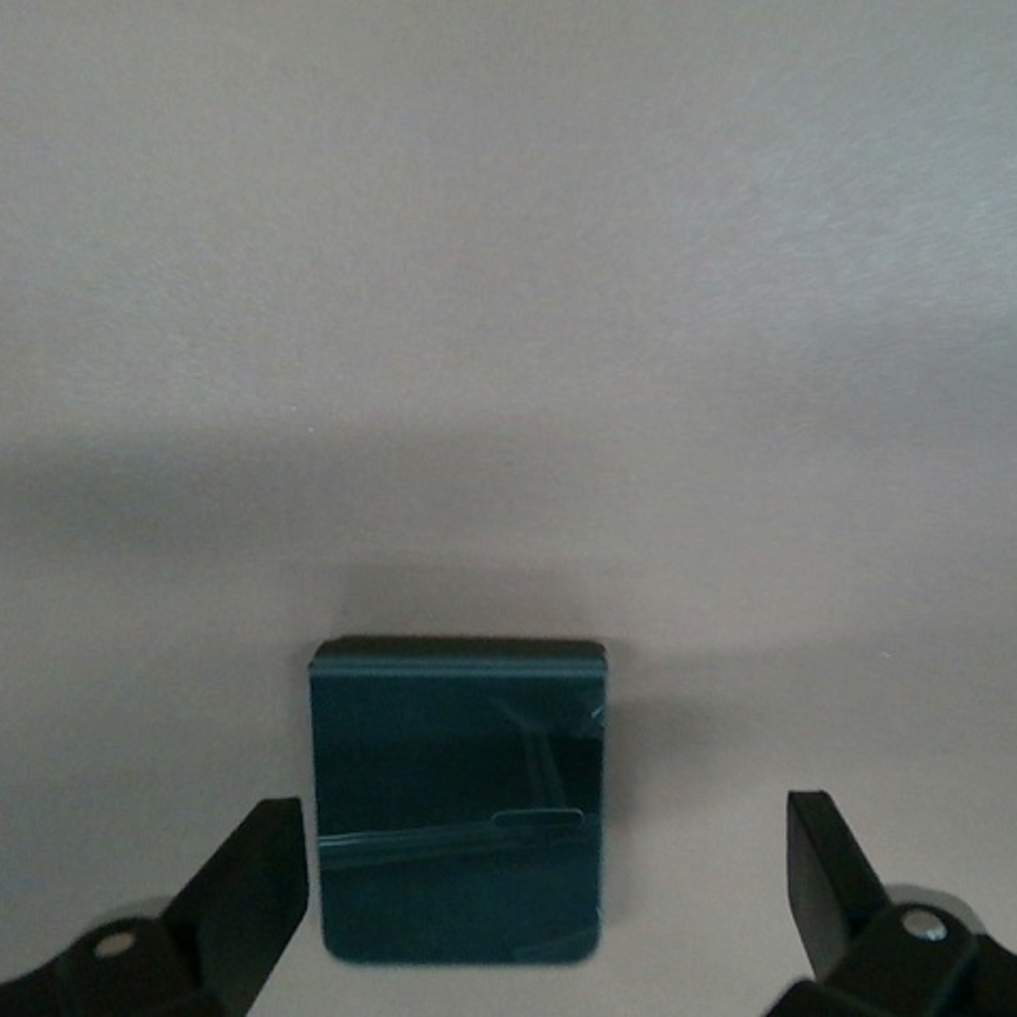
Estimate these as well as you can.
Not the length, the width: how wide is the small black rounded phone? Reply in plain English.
roughly 6.8 centimetres
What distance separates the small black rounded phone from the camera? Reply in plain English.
Maybe 19.5 centimetres.
